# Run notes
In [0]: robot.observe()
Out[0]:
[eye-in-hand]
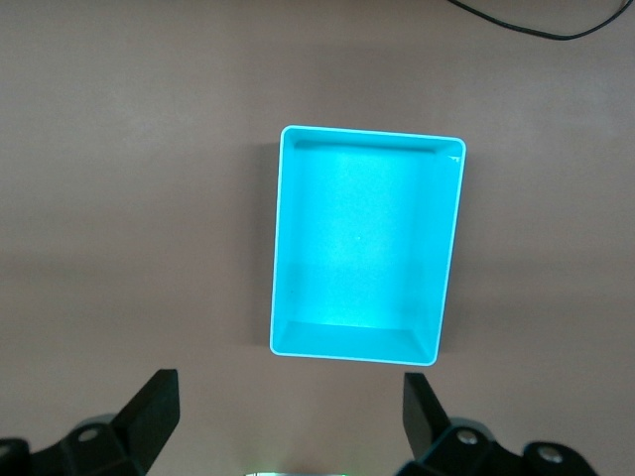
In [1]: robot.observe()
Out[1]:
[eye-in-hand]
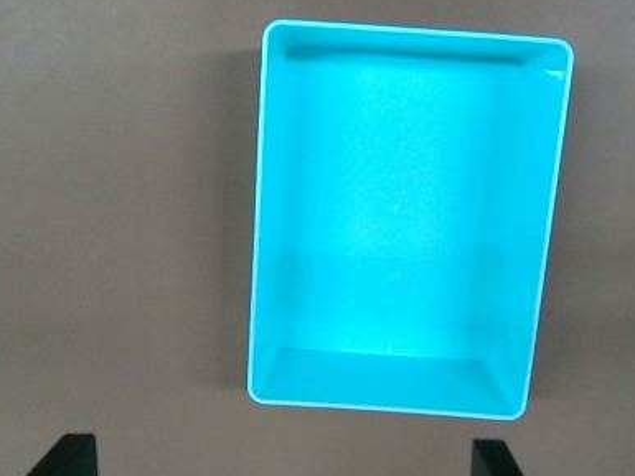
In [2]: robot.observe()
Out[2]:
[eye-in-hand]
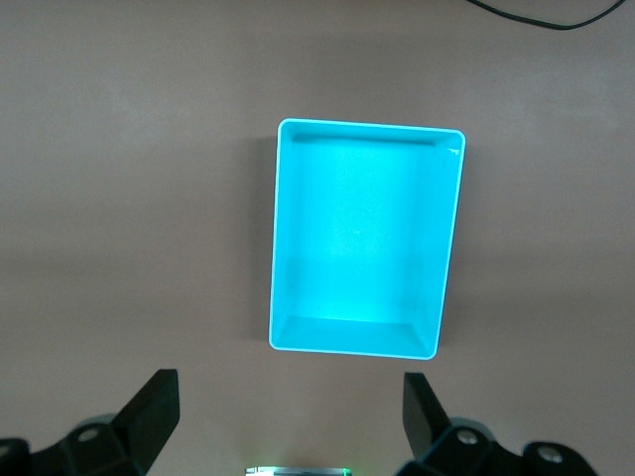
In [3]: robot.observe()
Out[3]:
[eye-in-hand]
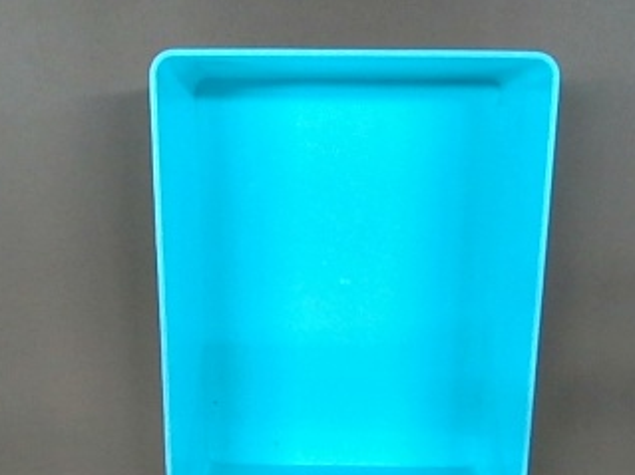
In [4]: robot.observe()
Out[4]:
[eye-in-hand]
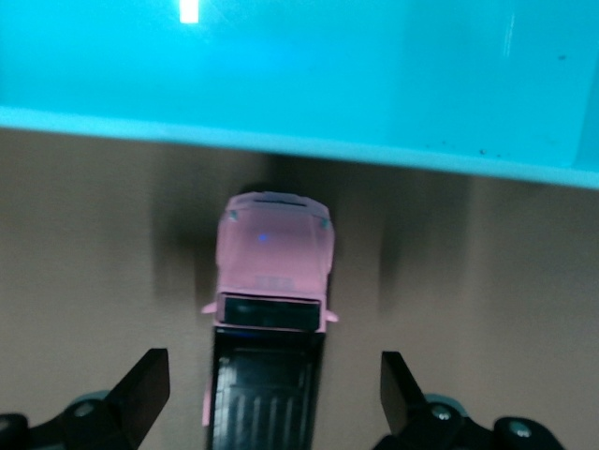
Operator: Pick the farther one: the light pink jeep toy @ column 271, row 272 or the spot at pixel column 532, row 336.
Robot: The spot at pixel column 532, row 336 is deeper.
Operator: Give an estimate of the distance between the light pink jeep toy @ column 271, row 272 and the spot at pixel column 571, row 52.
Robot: ~18.6 centimetres
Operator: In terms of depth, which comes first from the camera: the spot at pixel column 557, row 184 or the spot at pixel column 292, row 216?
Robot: It looks like the spot at pixel column 292, row 216 is nearer.
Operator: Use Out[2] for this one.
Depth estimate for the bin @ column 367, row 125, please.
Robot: 48.6 centimetres or so.
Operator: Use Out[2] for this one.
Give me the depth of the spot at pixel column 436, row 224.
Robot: About 57.2 centimetres from the camera.
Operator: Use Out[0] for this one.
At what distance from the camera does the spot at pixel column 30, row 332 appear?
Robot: Looks like 66.4 centimetres.
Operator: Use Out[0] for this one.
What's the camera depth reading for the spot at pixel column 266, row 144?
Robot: Approximately 59.9 centimetres.
